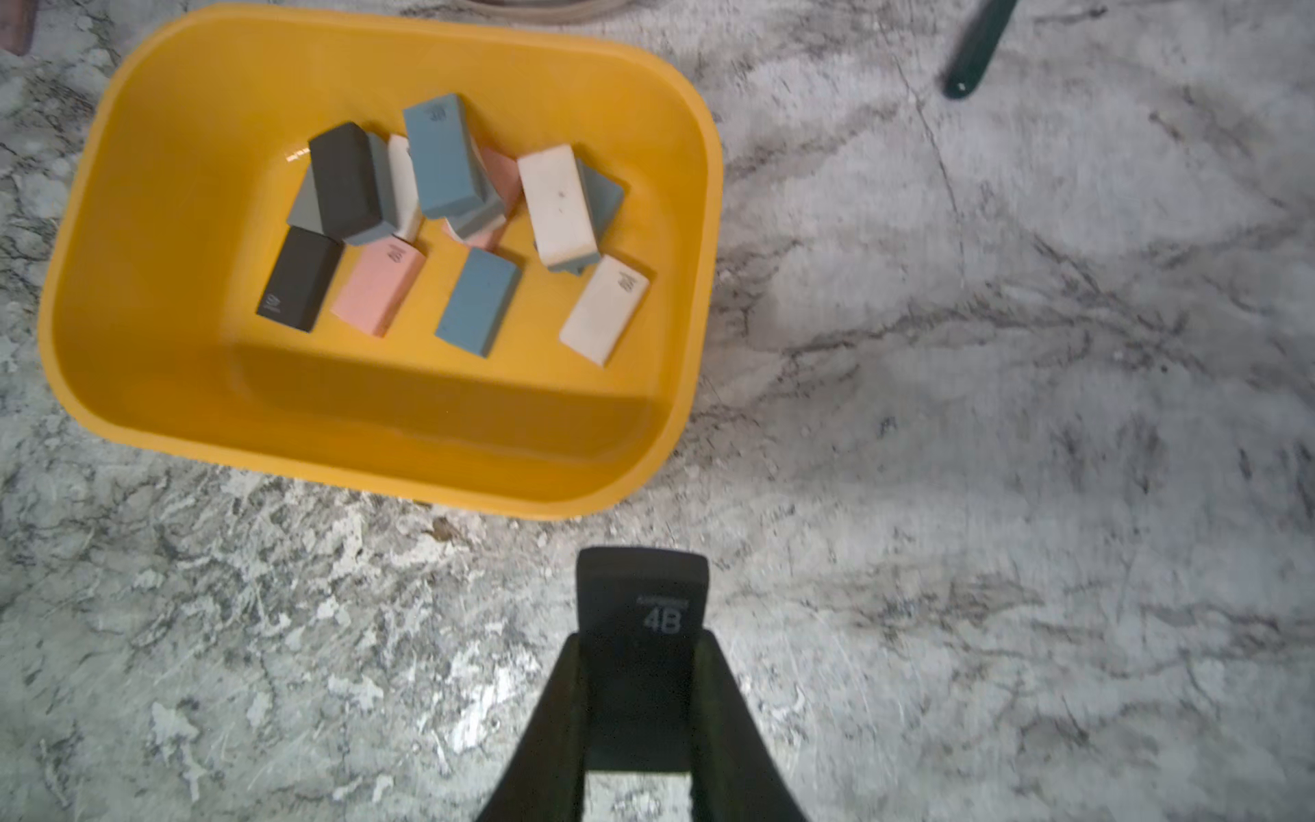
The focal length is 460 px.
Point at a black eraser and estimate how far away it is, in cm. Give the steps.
Pixel: (643, 591)
Opposite edges: (642, 547), (642, 771)
Size in the image = 771 - 547 = 224 px
True size ≈ 4.4 cm
Depth = focal length * true size / size in the image = 460 * 4.4 / 224 = 9.0 cm
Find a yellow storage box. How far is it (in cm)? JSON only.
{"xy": [177, 440], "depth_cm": 16.2}
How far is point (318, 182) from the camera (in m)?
0.212
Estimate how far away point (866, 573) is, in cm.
20.5
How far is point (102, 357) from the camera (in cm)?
18.1
